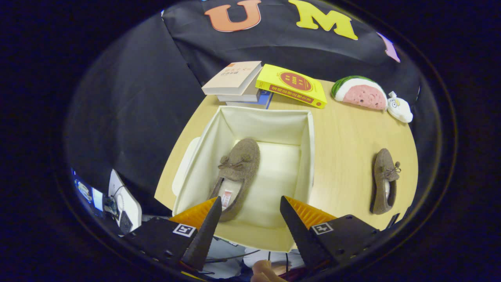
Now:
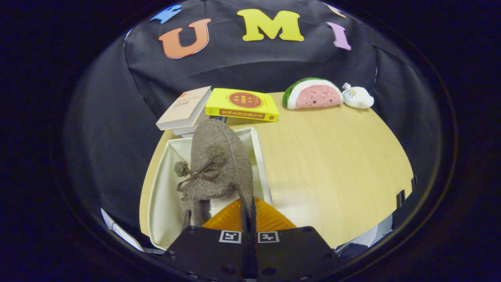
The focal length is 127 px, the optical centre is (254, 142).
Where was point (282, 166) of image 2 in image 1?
[319, 153]
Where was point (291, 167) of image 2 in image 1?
[326, 156]
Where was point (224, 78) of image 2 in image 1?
[275, 56]
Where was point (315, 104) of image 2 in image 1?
[361, 103]
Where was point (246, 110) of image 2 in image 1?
[296, 91]
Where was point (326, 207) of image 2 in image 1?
[343, 203]
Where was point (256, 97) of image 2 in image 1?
[307, 81]
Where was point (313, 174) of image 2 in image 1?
[343, 168]
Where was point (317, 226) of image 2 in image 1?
hidden
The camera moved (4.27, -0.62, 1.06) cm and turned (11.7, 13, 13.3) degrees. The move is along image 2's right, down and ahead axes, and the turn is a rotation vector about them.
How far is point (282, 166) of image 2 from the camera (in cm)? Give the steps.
Same point in image 1: (319, 153)
Lens distortion: too large to triangulate
Depth ≈ 33.5 cm
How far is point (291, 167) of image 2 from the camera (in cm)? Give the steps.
Same point in image 1: (326, 156)
Lens distortion: too large to triangulate
Depth ≈ 33.1 cm
